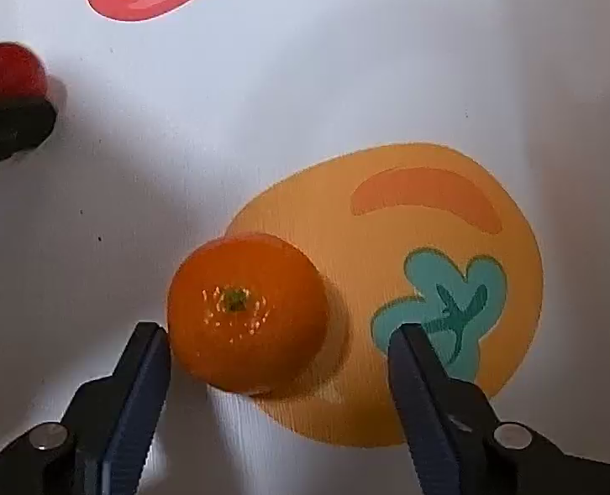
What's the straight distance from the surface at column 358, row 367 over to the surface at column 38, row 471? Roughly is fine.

~8 centimeters

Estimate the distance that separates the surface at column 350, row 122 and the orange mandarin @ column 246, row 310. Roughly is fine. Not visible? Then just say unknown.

~8 centimeters

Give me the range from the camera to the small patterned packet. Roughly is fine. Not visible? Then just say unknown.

unknown

